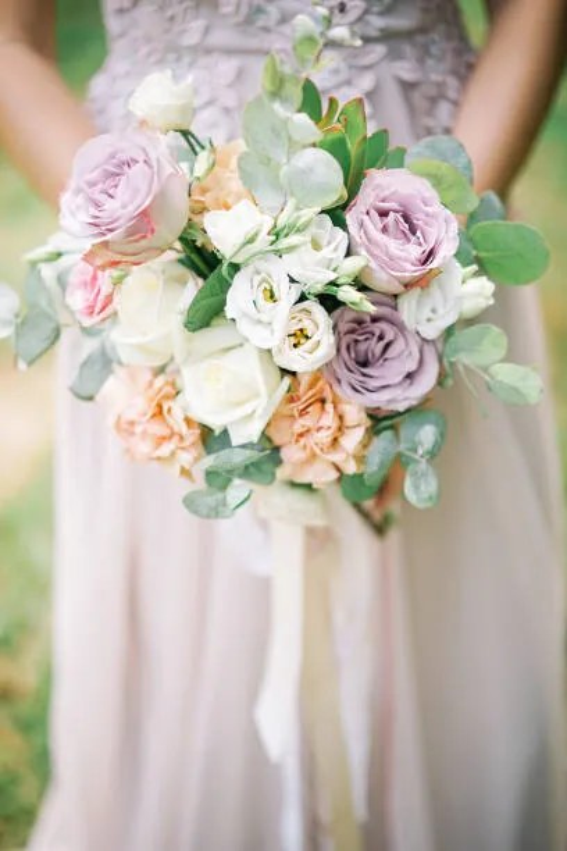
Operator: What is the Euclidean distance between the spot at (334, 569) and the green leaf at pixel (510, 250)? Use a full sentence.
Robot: A string stretched from the spot at (334, 569) to the green leaf at pixel (510, 250) would measure 0.267 meters.
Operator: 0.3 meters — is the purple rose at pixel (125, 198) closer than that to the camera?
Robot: No
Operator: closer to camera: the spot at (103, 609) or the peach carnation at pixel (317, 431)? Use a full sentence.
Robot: Of the spot at (103, 609) and the peach carnation at pixel (317, 431), the shallower in depth is the peach carnation at pixel (317, 431).
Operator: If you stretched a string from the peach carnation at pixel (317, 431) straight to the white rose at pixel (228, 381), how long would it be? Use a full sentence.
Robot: Measured point to point, the peach carnation at pixel (317, 431) and the white rose at pixel (228, 381) are 0.057 meters apart.
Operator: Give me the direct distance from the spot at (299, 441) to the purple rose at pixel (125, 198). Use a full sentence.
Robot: The vector from the spot at (299, 441) to the purple rose at pixel (125, 198) has a length of 0.167 meters.
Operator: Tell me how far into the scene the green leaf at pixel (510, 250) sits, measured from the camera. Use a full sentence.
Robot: The green leaf at pixel (510, 250) appears at a camera distance of 0.832 meters.
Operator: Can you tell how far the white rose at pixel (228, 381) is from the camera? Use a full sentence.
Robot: The camera is separated from the white rose at pixel (228, 381) by 0.788 meters.
